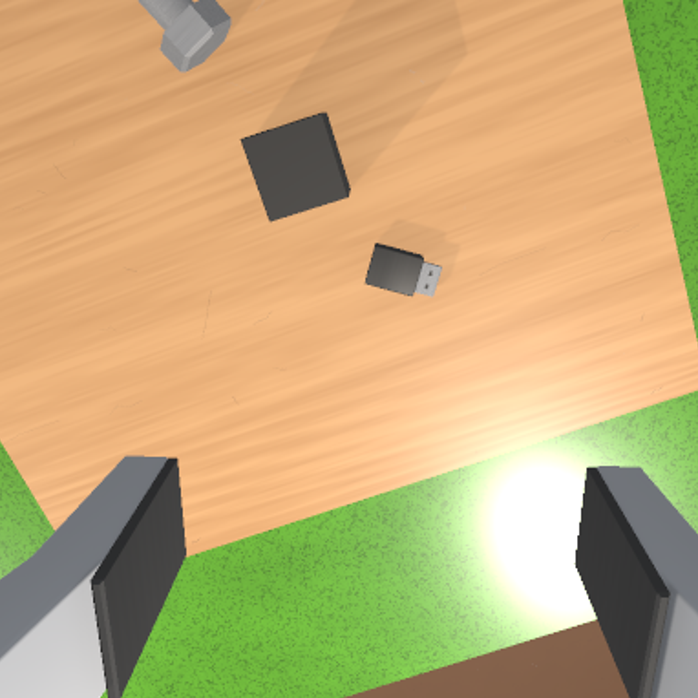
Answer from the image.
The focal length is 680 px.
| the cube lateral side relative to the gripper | left |
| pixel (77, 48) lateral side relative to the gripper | left |
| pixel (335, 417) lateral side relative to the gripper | left |
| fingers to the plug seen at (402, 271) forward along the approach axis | 20.3 centimeters |
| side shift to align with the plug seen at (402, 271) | 0.8 centimeters right |
